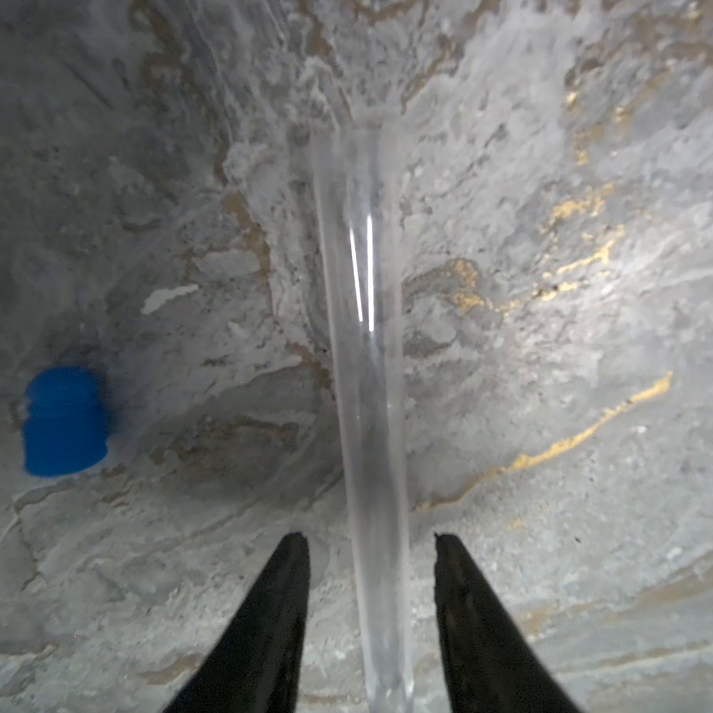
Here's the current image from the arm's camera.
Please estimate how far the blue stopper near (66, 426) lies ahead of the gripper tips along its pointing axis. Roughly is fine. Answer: 1 cm
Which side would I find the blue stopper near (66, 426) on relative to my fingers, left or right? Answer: left
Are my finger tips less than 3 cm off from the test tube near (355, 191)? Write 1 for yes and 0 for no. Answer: 0
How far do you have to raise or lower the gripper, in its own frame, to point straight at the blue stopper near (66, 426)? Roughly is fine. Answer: up by 3 cm
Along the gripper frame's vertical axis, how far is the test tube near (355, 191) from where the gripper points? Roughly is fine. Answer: up by 8 cm
